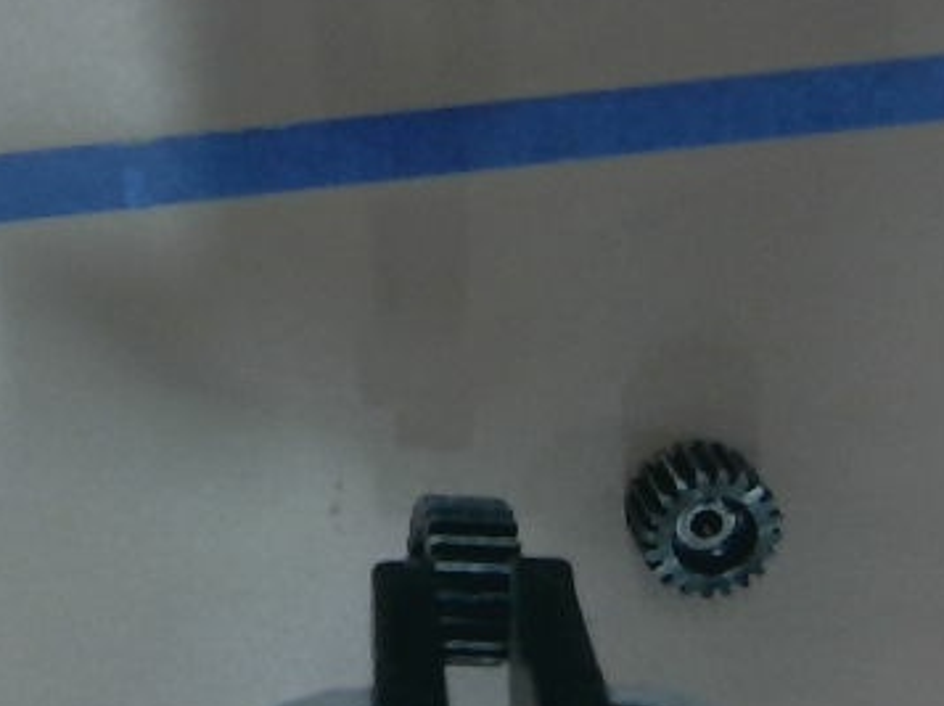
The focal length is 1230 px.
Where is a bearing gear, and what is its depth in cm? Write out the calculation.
Position in the image: (704, 522)
Endpoints: (661, 456), (747, 586)
Size in pixels = sqrt((747 - 661)^2 + (586 - 456)^2) = 156 px
True size: about 2.4 cm
Distance = focal length * true size / size in pixels = 1230 * 2.4 / 156 = 18.9 cm
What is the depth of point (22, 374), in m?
0.180
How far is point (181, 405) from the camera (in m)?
0.184
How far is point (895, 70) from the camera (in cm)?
17.9
